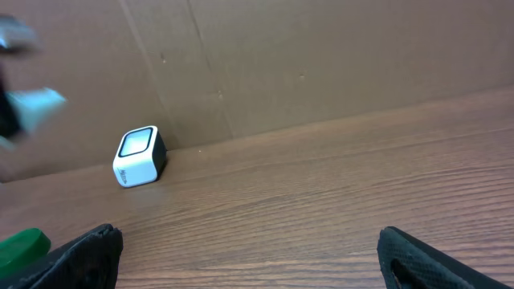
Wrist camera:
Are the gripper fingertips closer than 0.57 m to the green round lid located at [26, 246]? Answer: yes
